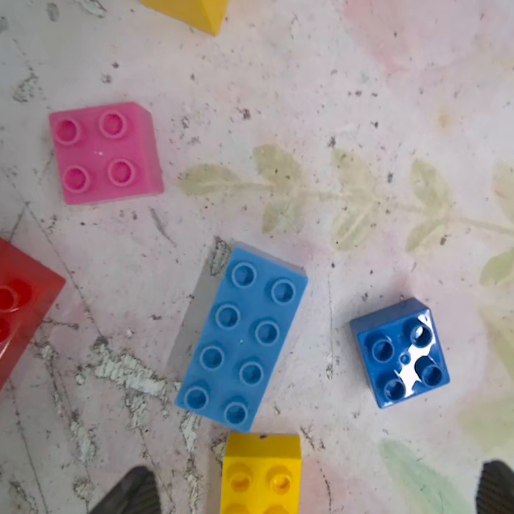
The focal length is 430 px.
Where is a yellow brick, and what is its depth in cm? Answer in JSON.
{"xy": [261, 484], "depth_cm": 17.4}
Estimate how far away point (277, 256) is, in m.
0.186
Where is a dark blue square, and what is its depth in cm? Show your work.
Pixel: (397, 332)
Opposite edges: (365, 364), (439, 338)
Span in the image = sqrt((439 - 365)^2 + (364 - 338)^2) = 78 px
Real span: about 3.1 cm
Distance from the camera = focal length * real span / span in the image = 430 * 3.1 / 78 = 17.1 cm
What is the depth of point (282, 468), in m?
0.174
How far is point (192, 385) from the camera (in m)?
0.167
